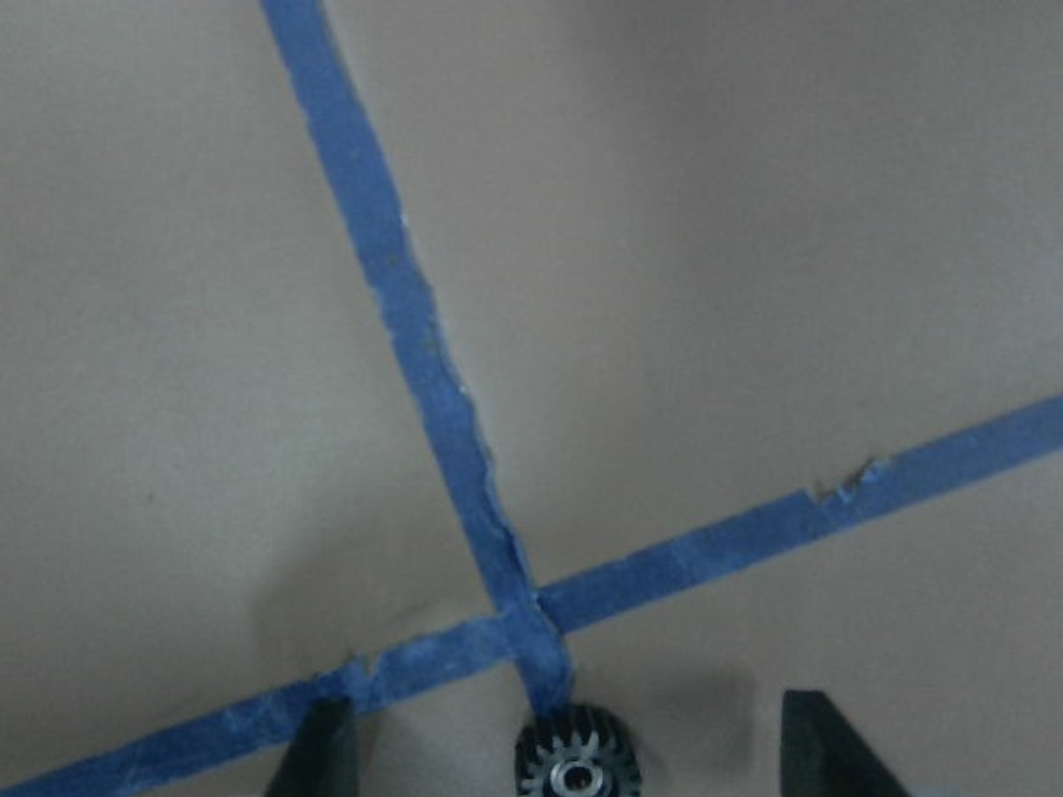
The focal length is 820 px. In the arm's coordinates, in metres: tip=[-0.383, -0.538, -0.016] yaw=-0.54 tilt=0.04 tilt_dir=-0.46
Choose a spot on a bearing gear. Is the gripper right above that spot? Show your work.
Bearing gear: pixel (576, 766)
Where the gripper would land: (564, 722)
Offset right in the picture ~ 0.000 m
Offset up in the picture ~ 0.000 m
Picture right, in the arm's axes = (cos(yaw), sin(yaw)) = (cos(-0.54), sin(-0.54)) = (0.858, -0.514)
Picture up, in the arm's axes = (-sin(yaw), cos(yaw)) = (0.514, 0.858)
Move = offset right * picture right + offset up * picture up = 0.000 * (0.858, -0.514) + 0.000 * (0.514, 0.858) = (0.000, 0.000) m
New position = tip + move = (-0.383, -0.538) + (0.000, 0.000) = (-0.383, -0.538) m
Distance to move = sqrt(0.000**2 + 0.000**2) = 0.000 m
Lined up (within 0.02 m)? 0.000 < 0.02, so yes
